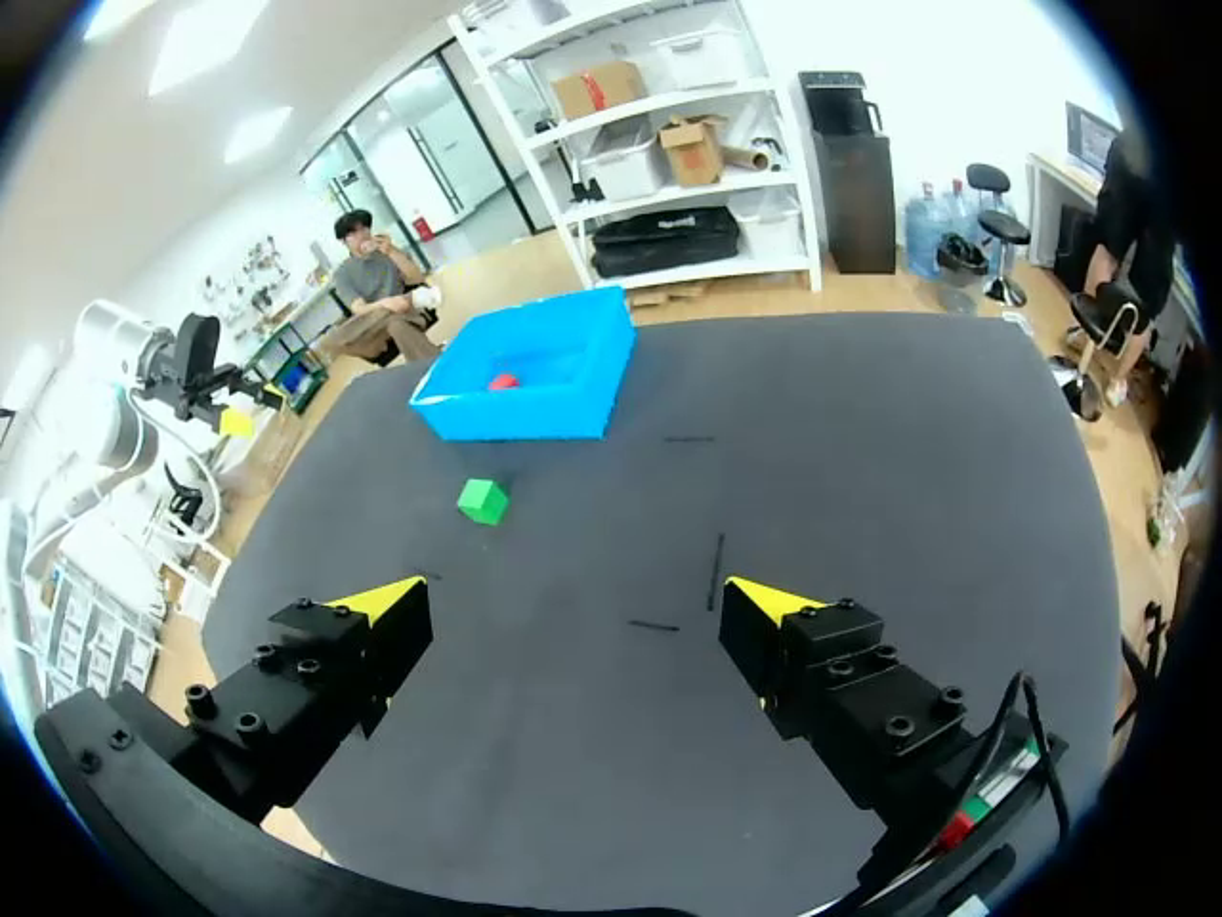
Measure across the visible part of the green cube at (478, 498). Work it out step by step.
Physical span ≈ 4.5 cm
Endpoints: (461, 493), (507, 508)
Apparent span = √((507 − 461)² + (508 − 493)²) = 48 px
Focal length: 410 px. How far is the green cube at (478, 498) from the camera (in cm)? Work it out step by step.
Distance = focal length × physical span / apparent span = 410 × 4.5 / 48 = 38.4 cm
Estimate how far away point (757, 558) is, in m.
0.255
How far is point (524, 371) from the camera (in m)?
0.509
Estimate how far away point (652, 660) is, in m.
0.237
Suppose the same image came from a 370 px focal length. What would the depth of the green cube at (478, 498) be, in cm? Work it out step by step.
Distance = focal length × physical span / apparent span = 370 × 4.5 / 48 = 34.7 cm
